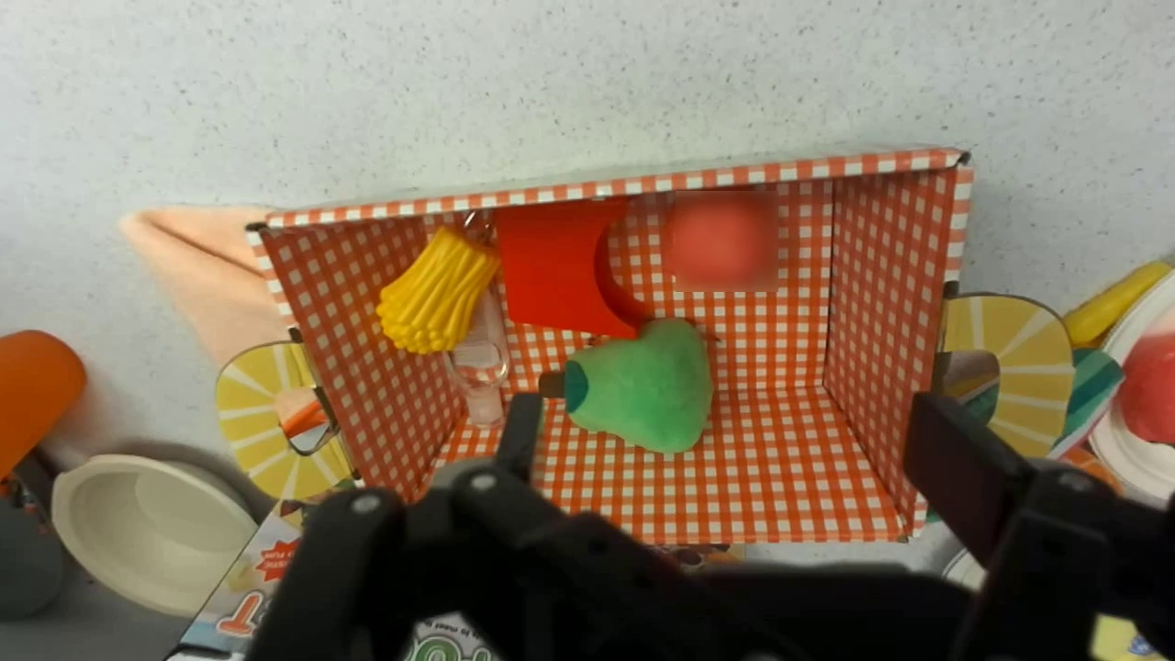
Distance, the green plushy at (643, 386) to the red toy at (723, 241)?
about 8.2 cm
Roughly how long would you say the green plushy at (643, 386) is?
about 7.9 cm
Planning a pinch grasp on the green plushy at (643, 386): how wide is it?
about 5.5 cm
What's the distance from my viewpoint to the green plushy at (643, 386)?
about 32.8 cm
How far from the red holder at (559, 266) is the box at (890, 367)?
about 15.7 cm
